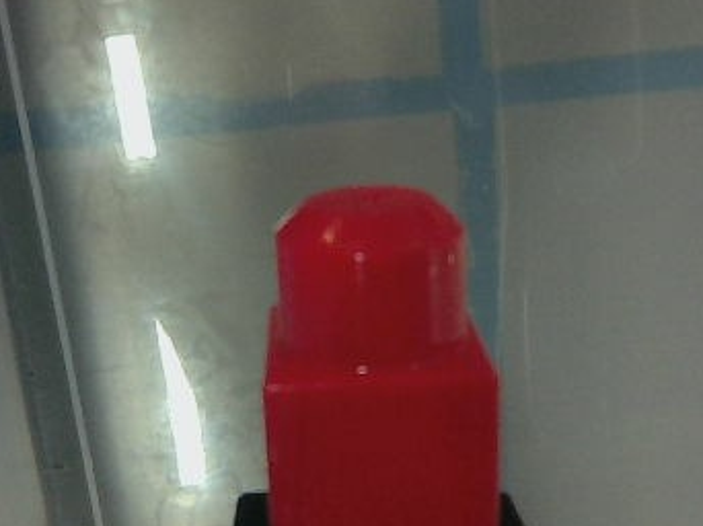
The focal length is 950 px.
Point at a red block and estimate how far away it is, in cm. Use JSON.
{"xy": [383, 385], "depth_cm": 12.8}
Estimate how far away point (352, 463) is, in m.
0.129
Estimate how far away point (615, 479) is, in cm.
26.1
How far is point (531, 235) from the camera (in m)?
0.242
